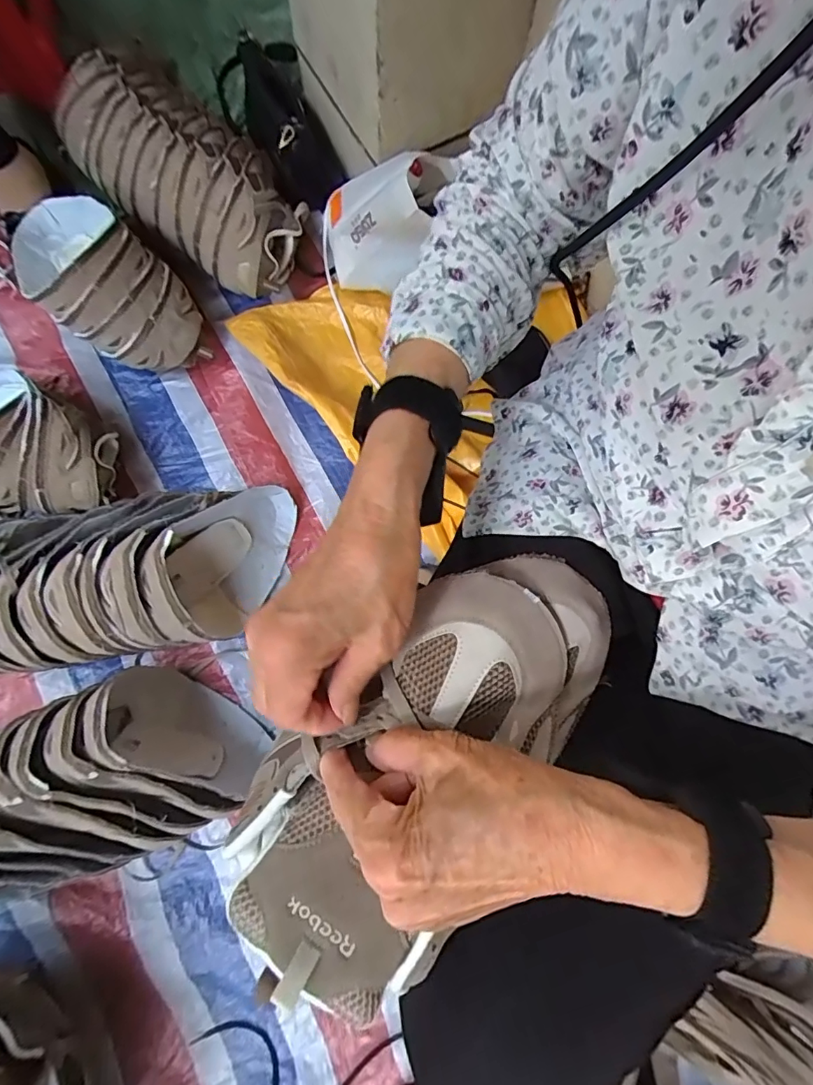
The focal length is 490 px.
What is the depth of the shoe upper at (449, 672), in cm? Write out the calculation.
Endpoints: (556, 559), (268, 998)
True span ≈ 29.8 cm
Apparent span = sqrt((556 - 268)^2 + (998 - 559)^2) = 525 px
Distance = focal length * true span / apparent span = 490 * 29.8 / 525 = 27.8 cm
